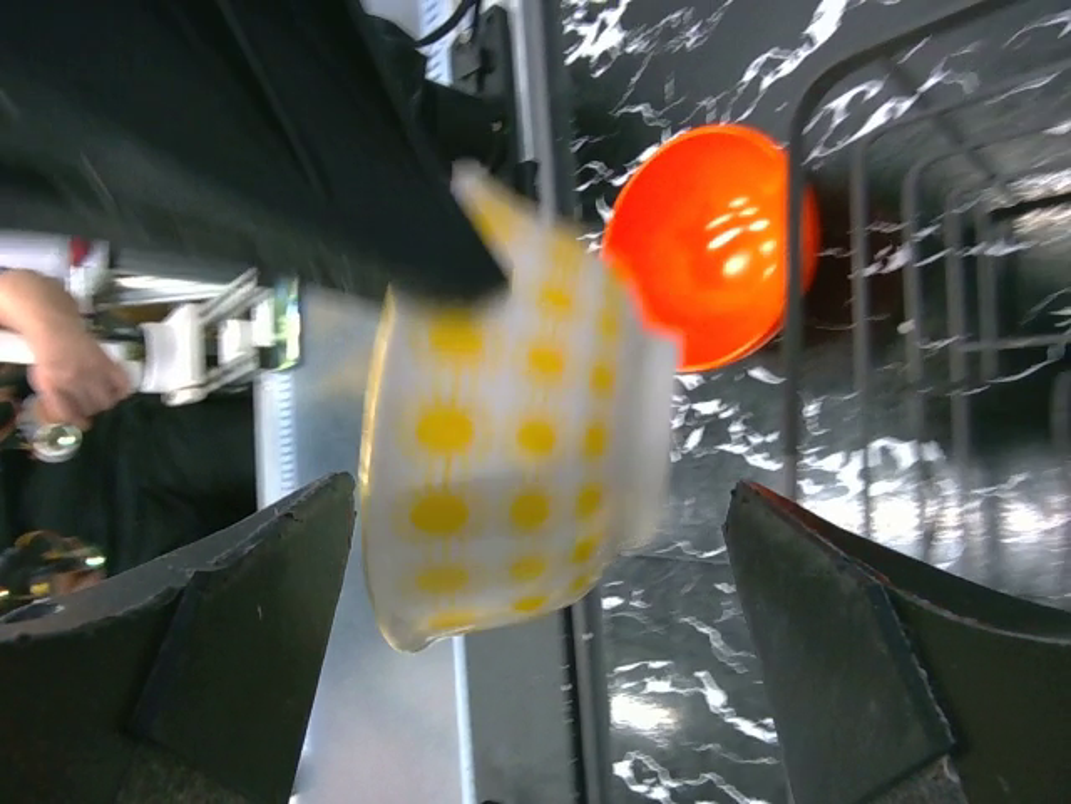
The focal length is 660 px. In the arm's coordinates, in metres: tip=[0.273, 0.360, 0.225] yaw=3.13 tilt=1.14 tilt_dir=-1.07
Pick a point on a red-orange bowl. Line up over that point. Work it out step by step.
Red-orange bowl: at (712, 243)
Spot straight below the gripper: (884, 461)
Error right in the image ≈ -0.070 m
Error up in the image ≈ 0.110 m
Image right, in the arm's axes = (cos(yaw), sin(yaw)) = (cos(3.13), sin(3.13)) = (-1.000, 0.012)
Image up, in the arm's axes = (-sin(yaw), cos(yaw)) = (-0.012, -1.000)
Move = error right * image right + error up * image up = -0.070 * (-1.000, 0.012) + 0.110 * (-0.012, -1.000) = (0.069, -0.111) m
Target = tip + move = (0.273, 0.360) + (0.069, -0.111) = (0.342, 0.249) m
Length of the move = sqrt(0.069^2 + (-0.111)^2) = 0.131 m
Lined up before the move (within 0.02 m)? 0.131 >= 0.02, so no
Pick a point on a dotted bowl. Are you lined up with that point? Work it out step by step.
Dotted bowl: at (504, 436)
Spot straight below the gripper: (884, 461)
Error right in the image ≈ 0.022 m (measured in the arm's xy plane; from this camera angle, the point appears left of the landing spot)
Error up in the image ≈ 0.013 m
Image right, in the arm's axes = (cos(yaw), sin(yaw)) = (cos(3.13), sin(3.13)) = (-1.000, 0.012)
Image up, in the arm's axes = (-sin(yaw), cos(yaw)) = (-0.012, -1.000)
Move = error right * image right + error up * image up = 0.022 * (-1.000, 0.012) + 0.013 * (-0.012, -1.000) = (-0.022, -0.013) m
Target = tip + move = (0.273, 0.360) + (-0.022, -0.013) = (0.251, 0.347) m
Length of the move = sqrt((-0.022)^2 + (-0.013)^2) = 0.026 m
Lined up (within 0.02 m)? 0.026 >= 0.02, so no
